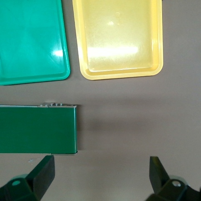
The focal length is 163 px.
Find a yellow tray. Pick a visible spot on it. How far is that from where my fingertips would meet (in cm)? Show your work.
Where the fingertips would meet: pixel (104, 160), depth ≈ 16.4 cm
Yellow tray: pixel (118, 37), depth ≈ 51.9 cm
Ahead = object depth − fingertip depth = 51.9 − 16.4 = 35.5 cm
Right of the fingertips ≈ 2.2 cm
Down from the fingertips ≈ -26.3 cm
Straight-line distance = √(ahead² + right² + down²) = √(35.5² + 2.2² + (-26.3)²) = 44.2 cm
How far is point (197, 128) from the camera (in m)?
0.588
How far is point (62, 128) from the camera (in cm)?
50.1
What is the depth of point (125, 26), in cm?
51.3
